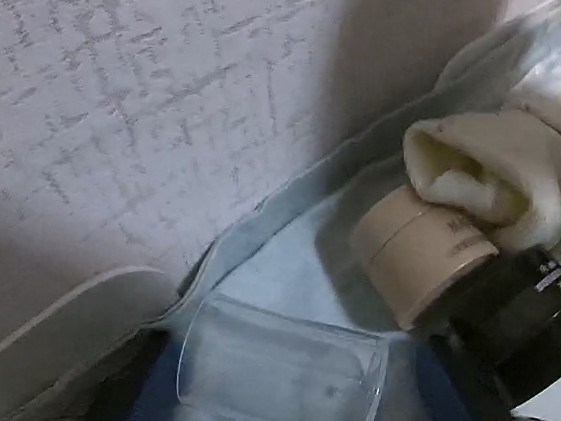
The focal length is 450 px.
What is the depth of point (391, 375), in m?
0.119
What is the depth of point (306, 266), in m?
0.130
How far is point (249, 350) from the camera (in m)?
0.119
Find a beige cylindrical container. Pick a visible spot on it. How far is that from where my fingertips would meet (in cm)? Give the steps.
Where the fingertips would meet: pixel (295, 371), depth ≈ 13.1 cm
Beige cylindrical container: pixel (411, 245), depth ≈ 11.3 cm
Forward = object depth − fingertip depth = 11.3 − 13.1 = -1.8 cm
Right of the fingertips ≈ 3.0 cm
Down from the fingertips ≈ -3.7 cm
Distance = √(forward² + right² + down²) = √((-1.8)² + 3.0² + (-3.7)²) = 5.1 cm
